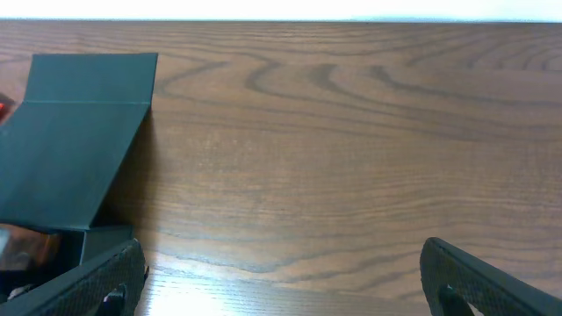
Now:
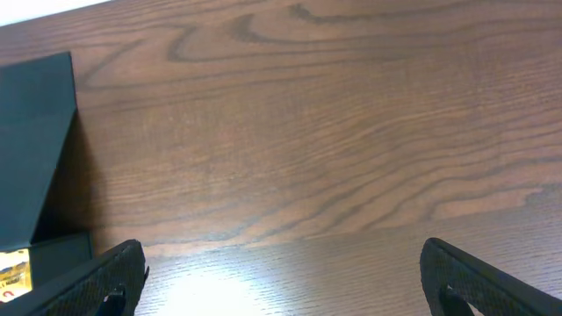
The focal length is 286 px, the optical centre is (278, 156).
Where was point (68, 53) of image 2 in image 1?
[156, 55]
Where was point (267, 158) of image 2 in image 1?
[318, 203]
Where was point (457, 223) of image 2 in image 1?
out of view
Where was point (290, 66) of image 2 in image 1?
[360, 121]
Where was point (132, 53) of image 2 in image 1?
[213, 73]
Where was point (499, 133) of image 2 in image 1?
[557, 238]
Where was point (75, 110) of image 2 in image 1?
[149, 110]
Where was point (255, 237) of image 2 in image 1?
[289, 278]
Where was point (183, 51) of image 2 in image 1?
[262, 82]
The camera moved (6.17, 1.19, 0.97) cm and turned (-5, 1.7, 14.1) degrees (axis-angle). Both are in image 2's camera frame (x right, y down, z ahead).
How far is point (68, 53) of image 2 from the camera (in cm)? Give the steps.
Match in image 1: (156, 55)
Lens distortion: small
Without the rotation = (156, 55) rotated by (5, -1.7, -14.1) degrees = (117, 60)
Parallax in x = 117 − 68 = 49 px
Pixels from centre = 117 − 278 = -161 px
Depth = (focal length × move right − pixels from centre × move ahead) ÷ parallax = (286 × 6.17 − (-161) × 0.97) ÷ 49 = (1764.62 − (-156.17)) ÷ 49 = 1920.79 ÷ 49 = 39.2 cm
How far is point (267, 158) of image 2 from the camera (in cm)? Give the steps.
Match in image 1: (318, 203)
Lens distortion: small
Without the rotation = (318, 203) rotated by (5, -1.7, -14.1) degrees = (316, 168)
Parallax in x = 316 − 267 = 49 px
Pixels from centre = 316 − 278 = 38 px
Depth = (focal length × move right − pixels from centre × move ahead) ÷ parallax = (286 × 6.17 − 38 × 0.97) ÷ 49 = (1764.62 − 36.86) ÷ 49 = 1727.76 ÷ 49 = 35.3 cm
